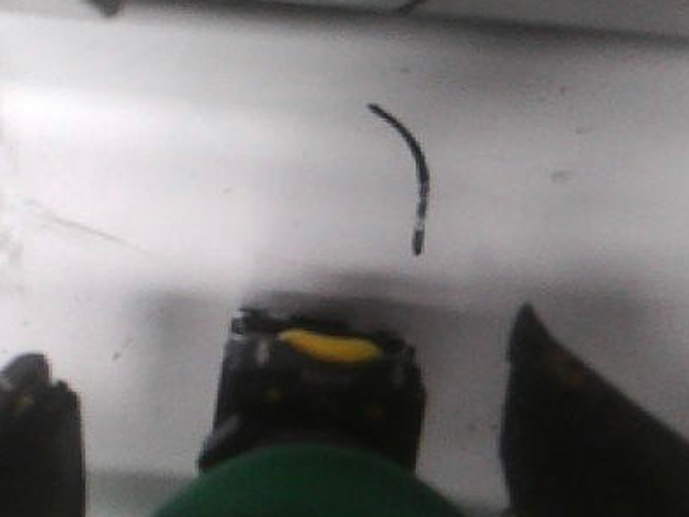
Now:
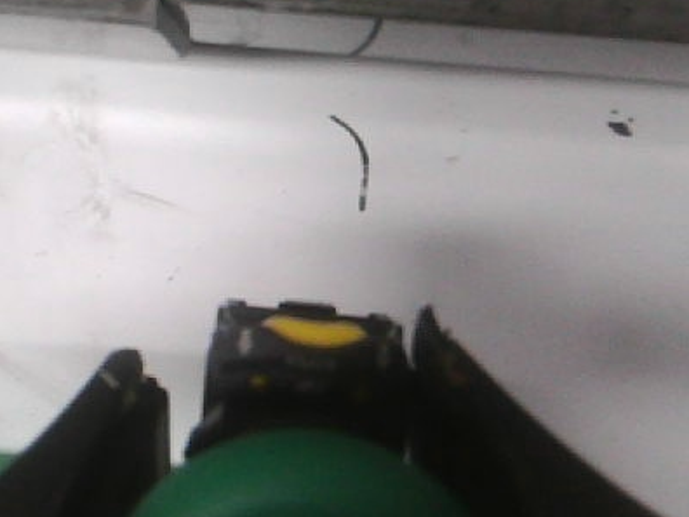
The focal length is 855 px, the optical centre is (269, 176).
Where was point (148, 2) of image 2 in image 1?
out of view
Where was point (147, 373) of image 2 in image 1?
on the gripper
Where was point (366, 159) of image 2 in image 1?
[424, 173]
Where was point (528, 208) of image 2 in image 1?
[676, 252]
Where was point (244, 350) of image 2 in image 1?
moved
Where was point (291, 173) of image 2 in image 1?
[306, 194]
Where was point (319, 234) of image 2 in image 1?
[348, 288]
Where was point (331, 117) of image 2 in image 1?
[371, 107]
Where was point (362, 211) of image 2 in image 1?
[418, 254]
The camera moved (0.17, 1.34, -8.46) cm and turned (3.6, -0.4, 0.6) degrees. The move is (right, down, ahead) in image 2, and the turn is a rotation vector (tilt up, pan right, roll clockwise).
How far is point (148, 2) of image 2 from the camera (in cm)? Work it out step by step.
In image 1: out of view, so can't triangulate
Estimated depth ≈ 14.1 cm
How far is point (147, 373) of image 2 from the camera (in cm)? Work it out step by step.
In image 1: it moves with the camera, so can't triangulate
Estimated depth ≈ 10.3 cm
